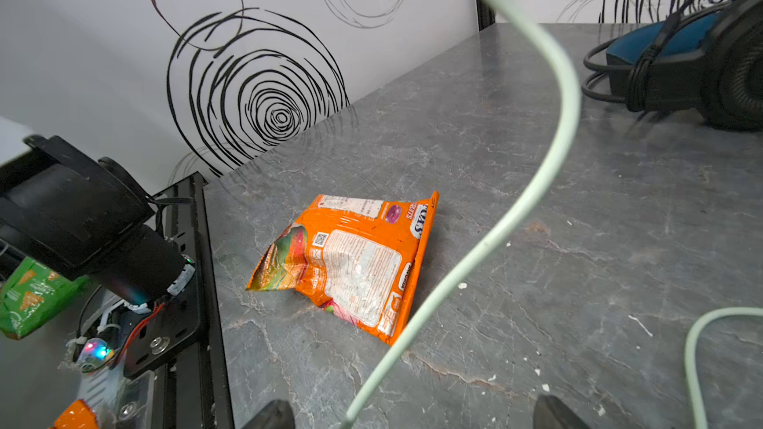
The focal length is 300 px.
To line up with the orange packet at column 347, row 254, should the gripper slide right or left?
left

For the gripper to back away from the black headphones, is the correct image-space direction up or down?
down

If the robot picked up the black headphones, which horizontal direction would it need to carry it to reach the orange packet?
left

quick one: in the image, would the orange packet go down or up to get to the black headphones?
up

